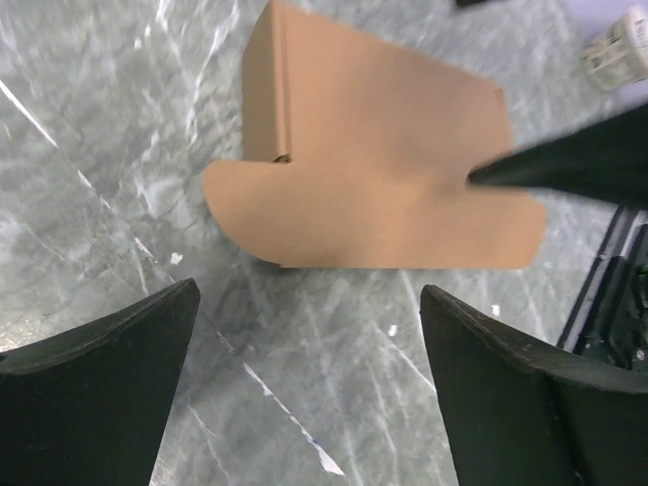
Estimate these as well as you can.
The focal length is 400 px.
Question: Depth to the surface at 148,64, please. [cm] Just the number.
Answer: 21.6

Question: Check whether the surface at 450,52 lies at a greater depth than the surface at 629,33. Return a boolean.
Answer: False

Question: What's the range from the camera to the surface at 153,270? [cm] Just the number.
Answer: 19.6

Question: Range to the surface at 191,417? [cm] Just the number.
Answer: 19.0

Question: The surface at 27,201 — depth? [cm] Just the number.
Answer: 17.6

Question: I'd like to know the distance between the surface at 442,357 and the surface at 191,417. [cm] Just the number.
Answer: 13.1

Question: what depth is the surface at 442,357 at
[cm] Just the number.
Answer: 12.1

